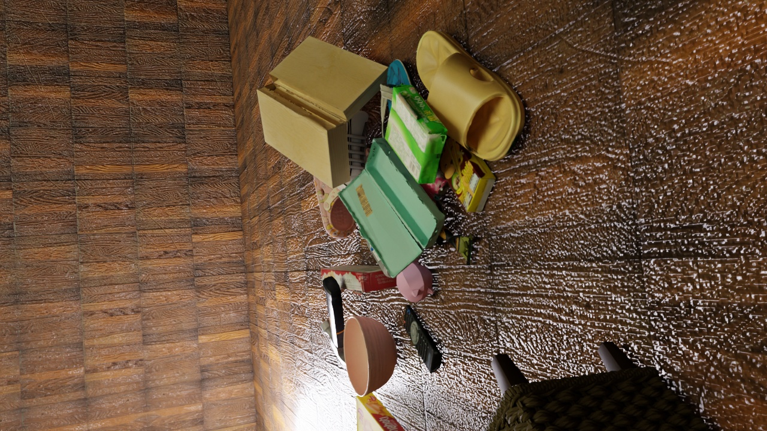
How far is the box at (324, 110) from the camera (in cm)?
106.3
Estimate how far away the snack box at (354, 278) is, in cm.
113.3
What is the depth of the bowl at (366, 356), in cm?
106.0
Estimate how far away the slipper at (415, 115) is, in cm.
86.9
